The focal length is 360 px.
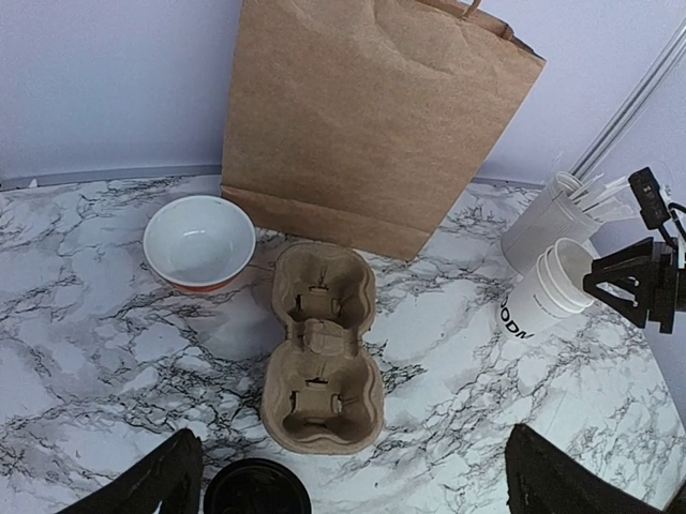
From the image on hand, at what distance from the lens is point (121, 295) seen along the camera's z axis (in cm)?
33.8

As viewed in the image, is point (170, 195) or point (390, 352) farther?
point (170, 195)

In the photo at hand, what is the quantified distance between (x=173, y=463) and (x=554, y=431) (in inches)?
18.90

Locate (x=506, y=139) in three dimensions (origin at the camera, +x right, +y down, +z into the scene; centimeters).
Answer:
(30.5, -24.2, 63.1)

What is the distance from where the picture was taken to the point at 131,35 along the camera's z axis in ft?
1.009

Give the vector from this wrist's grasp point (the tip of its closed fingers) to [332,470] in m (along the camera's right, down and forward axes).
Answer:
(-0.017, 0.143, 0.212)

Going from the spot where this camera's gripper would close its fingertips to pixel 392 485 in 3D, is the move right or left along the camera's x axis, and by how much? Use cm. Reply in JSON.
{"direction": "right", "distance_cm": 4.2}

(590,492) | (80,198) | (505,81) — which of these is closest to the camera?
(590,492)

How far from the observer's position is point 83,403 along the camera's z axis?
26.3 cm

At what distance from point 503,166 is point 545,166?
136mm

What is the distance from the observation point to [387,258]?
1.571 feet

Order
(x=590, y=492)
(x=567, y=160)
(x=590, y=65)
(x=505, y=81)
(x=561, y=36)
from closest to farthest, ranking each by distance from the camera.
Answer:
(x=590, y=492) < (x=505, y=81) < (x=561, y=36) < (x=590, y=65) < (x=567, y=160)

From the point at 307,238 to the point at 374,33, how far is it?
0.893 ft

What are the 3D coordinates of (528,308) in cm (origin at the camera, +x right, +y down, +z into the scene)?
(23.3, 5.8, 42.9)

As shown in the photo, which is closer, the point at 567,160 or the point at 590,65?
the point at 590,65

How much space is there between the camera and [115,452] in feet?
0.821

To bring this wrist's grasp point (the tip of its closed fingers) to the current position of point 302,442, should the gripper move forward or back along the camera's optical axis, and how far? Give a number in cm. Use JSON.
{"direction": "forward", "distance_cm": 17.1}

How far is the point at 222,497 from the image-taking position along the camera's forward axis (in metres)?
0.236

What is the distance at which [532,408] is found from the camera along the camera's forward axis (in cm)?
40.4

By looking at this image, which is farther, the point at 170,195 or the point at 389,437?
the point at 170,195

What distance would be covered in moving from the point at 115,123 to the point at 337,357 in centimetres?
41.4

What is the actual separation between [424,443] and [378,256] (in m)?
0.243

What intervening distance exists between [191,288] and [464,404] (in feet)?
1.061

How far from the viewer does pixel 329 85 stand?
282mm

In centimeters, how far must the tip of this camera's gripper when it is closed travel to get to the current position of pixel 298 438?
20.2

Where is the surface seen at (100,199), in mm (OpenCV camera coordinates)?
(-329, -85, 394)

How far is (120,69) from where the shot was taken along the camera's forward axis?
1.099ft
